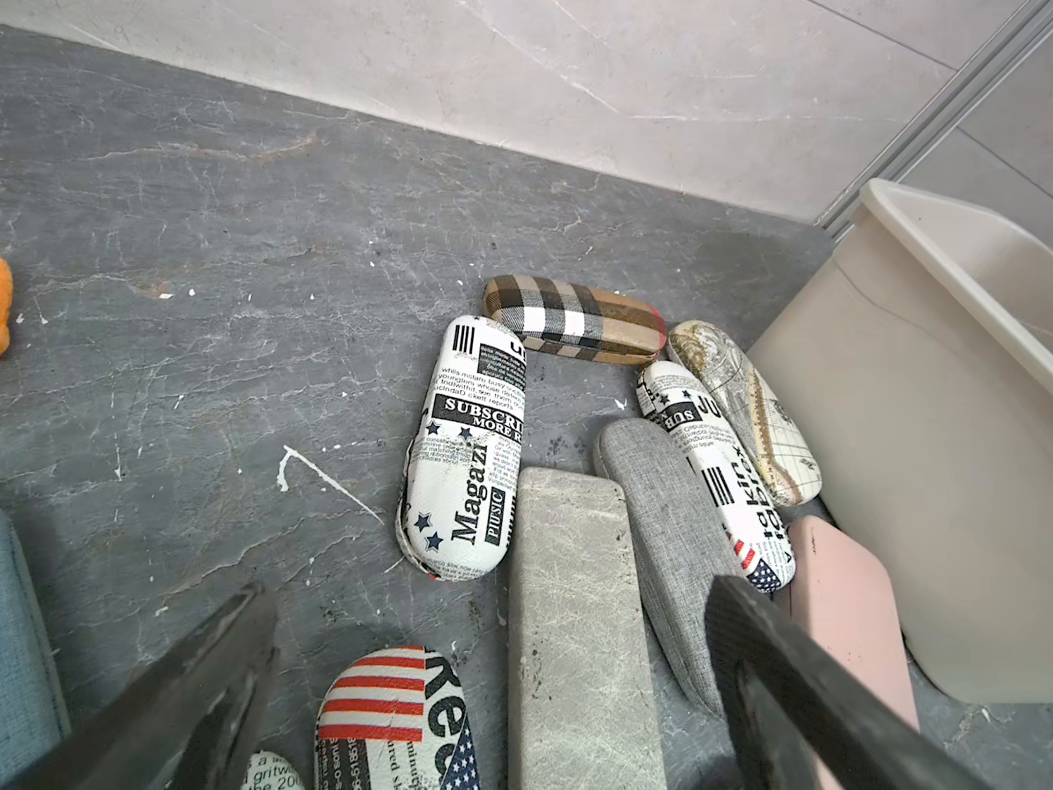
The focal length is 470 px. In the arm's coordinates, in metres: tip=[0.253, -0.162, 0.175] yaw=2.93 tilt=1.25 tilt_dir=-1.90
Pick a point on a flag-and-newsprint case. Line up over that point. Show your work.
Flag-and-newsprint case: pixel (384, 712)
Spot straight below the gripper: (389, 717)
Error right in the image ≈ -0.001 m
Error up in the image ≈ 0.002 m
Image right, in the arm's axes = (cos(yaw), sin(yaw)) = (cos(2.93), sin(2.93)) = (-0.978, 0.210)
Image up, in the arm's axes = (-sin(yaw), cos(yaw)) = (-0.210, -0.978)
Move = error right · image right + error up · image up = -0.001 · (-0.978, 0.210) + 0.002 · (-0.210, -0.978) = (0.001, -0.002) m
Target = tip + move = (0.253, -0.162) + (0.001, -0.002) = (0.254, -0.164) m
Distance to move = √(0.001² + (-0.002)²) = 0.002 m
Already lined up (within 0.02 m)? 0.002 < 0.02, so yes
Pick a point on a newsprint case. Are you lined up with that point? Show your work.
Newsprint case: pixel (467, 450)
Spot straight below the gripper: (389, 717)
Error right in the image ≈ 0.026 m
Error up in the image ≈ 0.116 m
Image right, in the arm's axes = (cos(yaw), sin(yaw)) = (cos(2.93), sin(2.93)) = (-0.978, 0.210)
Image up, in the arm's axes = (-sin(yaw), cos(yaw)) = (-0.210, -0.978)
Move = error right · image right + error up · image up = 0.026 · (-0.978, 0.210) + 0.116 · (-0.210, -0.978) = (-0.050, -0.108) m
Target = tip + move = (0.253, -0.162) + (-0.050, -0.108) = (0.203, -0.270) m
Distance to move = √((-0.050)² + (-0.108)²) = 0.119 m
Lined up (within 0.02 m)? 0.119 ≥ 0.02, so no
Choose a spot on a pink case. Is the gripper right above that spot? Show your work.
Pink case: pixel (845, 603)
Spot straight below the gripper: (389, 717)
Error right in the image ≈ 0.271 m
Error up in the image ≈ 0.064 m
Image right, in the arm's axes = (cos(yaw), sin(yaw)) = (cos(2.93), sin(2.93)) = (-0.978, 0.210)
Image up, in the arm's axes = (-sin(yaw), cos(yaw)) = (-0.210, -0.978)
Move = error right · image right + error up · image up = 0.271 · (-0.978, 0.210) + 0.064 · (-0.210, -0.978) = (-0.278, -0.006) m
Target = tip + move = (0.253, -0.162) + (-0.278, -0.006) = (-0.025, -0.168) m
Distance to move = √((-0.278)² + (-0.006)²) = 0.278 m
Lined up (within 0.02 m)? 0.278 ≥ 0.02, so no
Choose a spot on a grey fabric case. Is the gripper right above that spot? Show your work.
Grey fabric case: pixel (661, 531)
Spot straight below the gripper: (389, 717)
Error right in the image ≈ 0.145 m
Error up in the image ≈ 0.088 m
Image right, in the arm's axes = (cos(yaw), sin(yaw)) = (cos(2.93), sin(2.93)) = (-0.978, 0.210)
Image up, in the arm's axes = (-sin(yaw), cos(yaw)) = (-0.210, -0.978)
Move = error right · image right + error up · image up = 0.145 · (-0.978, 0.210) + 0.088 · (-0.210, -0.978) = (-0.160, -0.056) m
Target = tip + move = (0.253, -0.162) + (-0.160, -0.056) = (0.093, -0.218) m
Distance to move = √((-0.160)² + (-0.056)²) = 0.170 m
Lined up (within 0.02 m)? 0.170 ≥ 0.02, so no
